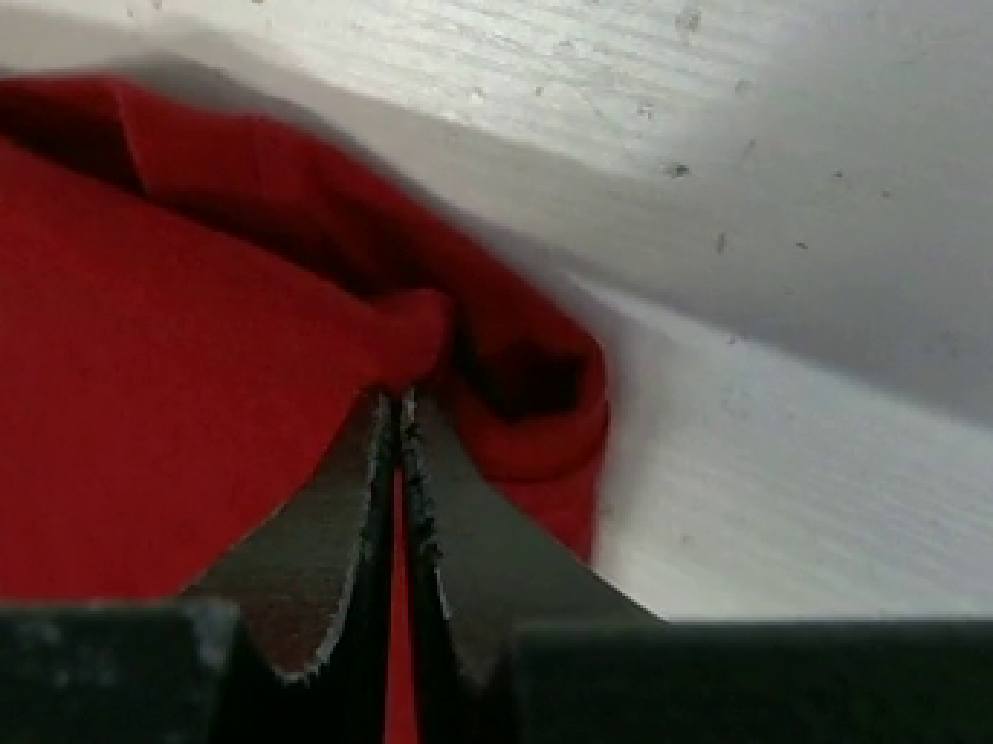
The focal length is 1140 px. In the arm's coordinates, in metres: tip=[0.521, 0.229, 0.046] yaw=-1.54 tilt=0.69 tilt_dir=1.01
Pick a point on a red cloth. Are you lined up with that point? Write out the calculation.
Red cloth: pixel (27, 334)
Where the gripper would land if lowered vertically: (499, 299)
Error right in the picture: about -0.092 m
Error up in the picture: about -0.032 m
Picture right, in the arm's axes = (cos(yaw), sin(yaw)) = (cos(-1.54), sin(-1.54)) = (0.031, -1.000)
Picture up, in the arm's axes = (-sin(yaw), cos(yaw)) = (1.000, 0.031)
Move = error right * picture right + error up * picture up = -0.092 * (0.031, -1.000) + (-0.032) * (1.000, 0.031) = (-0.035, 0.091) m
New position = tip + move = (0.521, 0.229) + (-0.035, 0.091) = (0.486, 0.320) m
Distance to move = sqrt((-0.035)^2 + 0.091^2) = 0.097 m
Lined up (within 0.02 m)? 0.097 >= 0.02, so no
